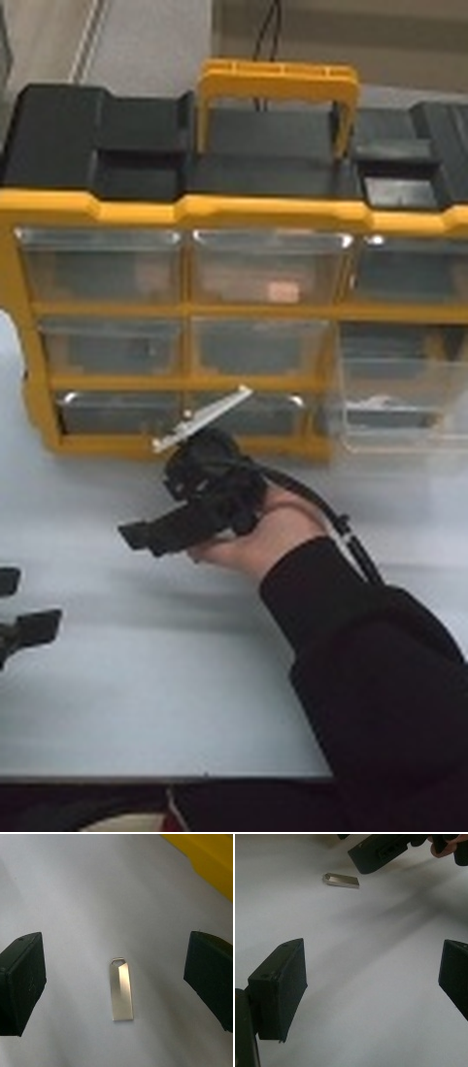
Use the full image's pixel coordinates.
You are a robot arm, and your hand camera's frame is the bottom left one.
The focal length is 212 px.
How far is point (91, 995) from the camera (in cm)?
13.5
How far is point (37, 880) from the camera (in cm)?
17.5
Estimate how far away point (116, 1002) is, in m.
0.129
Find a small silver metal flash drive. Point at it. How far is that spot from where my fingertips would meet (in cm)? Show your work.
Where the fingertips would meet: at (117, 962), depth ≈ 11.2 cm
Small silver metal flash drive: at (121, 990), depth ≈ 13.0 cm
Forward = object depth - fingertip depth = 13.0 - 11.2 = 1.8 cm
Right of the fingertips ≈ 0.4 cm
Down from the fingertips ≈ 1.8 cm
Straight-line distance = √(forward² + right² + down²) = √(1.8² + 0.4² + 1.8²) = 2.6 cm
